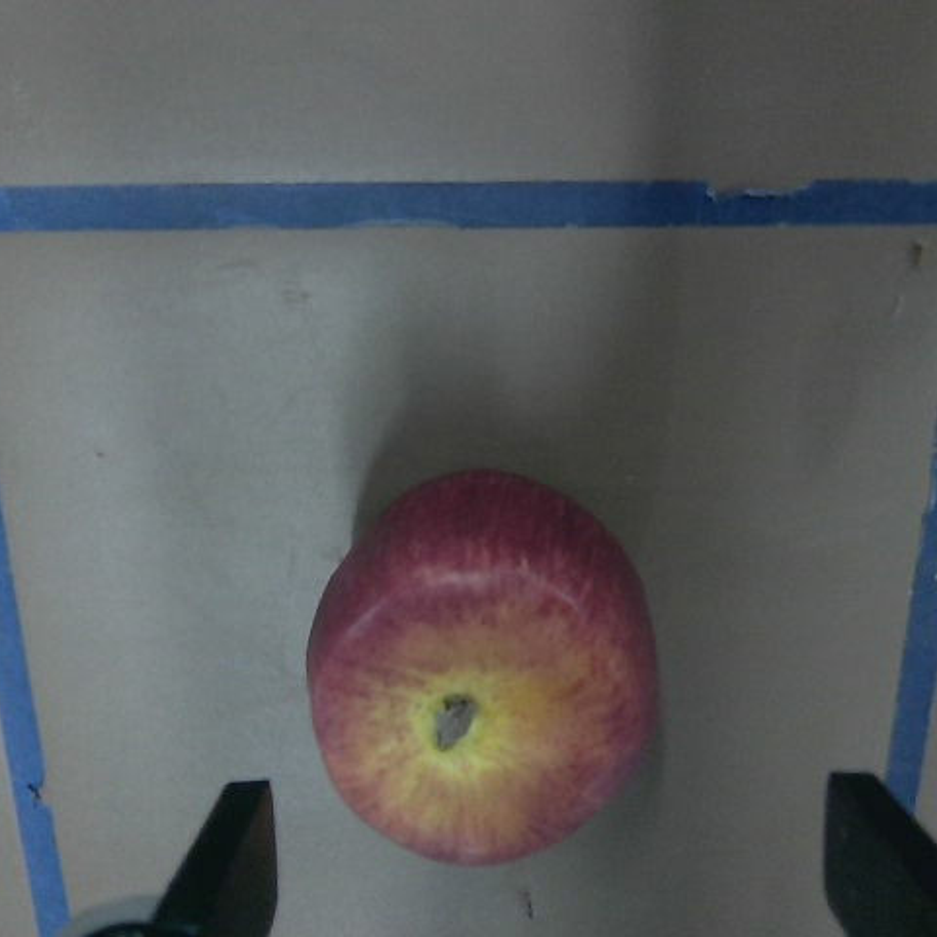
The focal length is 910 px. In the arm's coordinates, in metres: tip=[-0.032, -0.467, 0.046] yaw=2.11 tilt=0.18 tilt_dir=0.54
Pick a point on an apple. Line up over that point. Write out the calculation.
Apple: at (483, 682)
Spot straight below the gripper: (538, 743)
Gap right in the image ≈ -0.010 m
Gap up in the image ≈ 0.012 m
Image right, in the arm's axes = (cos(yaw), sin(yaw)) = (cos(2.11), sin(2.11)) = (-0.513, 0.858)
Image up, in the arm's axes = (-sin(yaw), cos(yaw)) = (-0.858, -0.513)
Move = gap right * image right + gap up * image up = -0.010 * (-0.513, 0.858) + 0.012 * (-0.858, -0.513) = (-0.005, -0.015) m
Goal = tip + move = (-0.032, -0.467) + (-0.005, -0.015) = (-0.037, -0.482) m
Length of the move = sqrt((-0.005)^2 + (-0.015)^2) = 0.016 m
Lined up before the move (within 0.02 m)? 0.016 < 0.02, so yes
